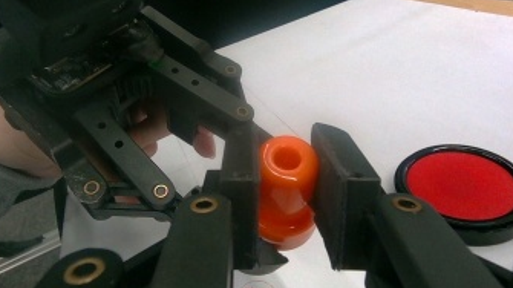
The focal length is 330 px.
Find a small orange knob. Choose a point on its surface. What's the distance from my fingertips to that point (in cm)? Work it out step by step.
Where the fingertips would meet: pixel (281, 153), depth ≈ 11.2 cm
Small orange knob: pixel (288, 157), depth ≈ 9.5 cm
Ahead = object depth - fingertip depth = 9.5 - 11.2 = -1.7 cm
Right of the fingertips ≈ 0.1 cm
Down from the fingertips ≈ 0.0 cm
Total distance = √(ahead² + right² + down²) = √((-1.7)² + 0.1² + 0.0²) = 1.7 cm
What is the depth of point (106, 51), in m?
0.127
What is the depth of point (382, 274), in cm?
7.0
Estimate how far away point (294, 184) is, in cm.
8.9
